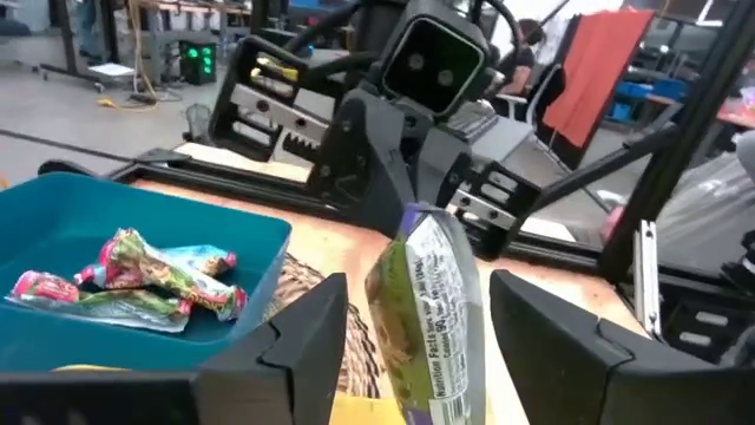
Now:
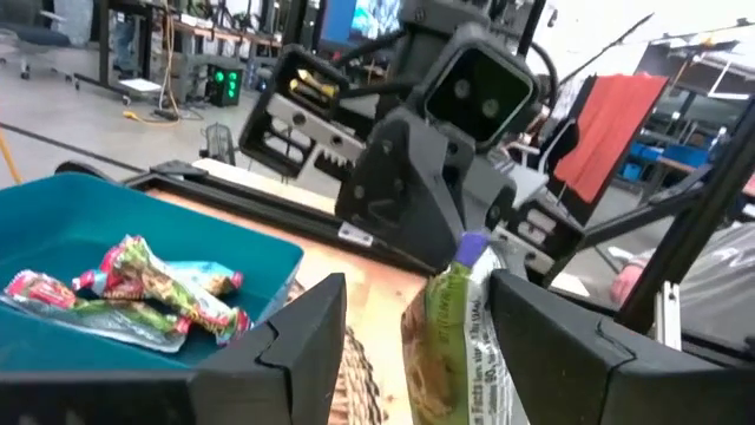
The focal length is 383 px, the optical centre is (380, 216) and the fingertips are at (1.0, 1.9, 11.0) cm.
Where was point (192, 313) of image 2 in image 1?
[192, 294]
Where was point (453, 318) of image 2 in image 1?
[402, 279]
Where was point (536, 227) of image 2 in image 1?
[498, 187]
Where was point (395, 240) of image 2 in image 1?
[360, 213]
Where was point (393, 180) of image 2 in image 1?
[355, 156]
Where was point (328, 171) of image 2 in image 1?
[297, 153]
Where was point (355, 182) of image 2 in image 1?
[321, 161]
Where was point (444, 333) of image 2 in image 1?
[396, 293]
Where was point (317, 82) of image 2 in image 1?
[278, 66]
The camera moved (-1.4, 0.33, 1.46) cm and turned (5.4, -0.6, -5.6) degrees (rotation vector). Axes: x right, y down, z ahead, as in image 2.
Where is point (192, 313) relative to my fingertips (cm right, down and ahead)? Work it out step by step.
Match in image 1: (192, 294)
Lens distortion: small
Corrected for the turn = (192, 294) rotated by (-5.4, 0.6, 5.6) degrees = (184, 313)
Shift in x = 184 - 192 = -8 px, too small to triangulate
Depth by eye ~ 30.9 cm
Right of the camera ~ -15.3 cm
Down from the camera ~ 7.9 cm
From the fingertips = (right, down, depth) - fingertips = (-15.3, 7.9, 30.9) - (1.0, 1.9, 11.0) = (-16.3, 6.0, 19.9) cm
Between the fingers? no
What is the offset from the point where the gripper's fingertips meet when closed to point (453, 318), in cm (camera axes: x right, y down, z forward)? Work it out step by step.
Match in image 1: (402, 279)
Lens distortion: small
Corrected for the turn = (402, 279) rotated by (-5.4, 0.6, 5.6) degrees = (398, 319)
Shift in x = 398 - 453 = -55 px
Pixels from centre = 398 - 380 = 18 px
Depth = (focal length * move right - pixels from centre * move ahead) / shift = (383 * (-1.4) - 18 * 1.46) / (-55) = (-536.2 - 26.28) / (-55) = -562.48 / (-55) = 10.2 cm
Right of the camera = (x - centre x) * depth / focal length = (453 - 380) * 10.2 / 383 = 1.9 cm
Down from the camera = (y - centre y) * depth / focal length = (318 - 216) * 10.2 / 383 = 2.7 cm
From the fingertips = (right, down, depth) - fingertips = (1.9, 2.7, 10.2) - (1.0, 1.9, 11.0) = (0.9, 0.8, -0.8) cm
Between the fingers? yes
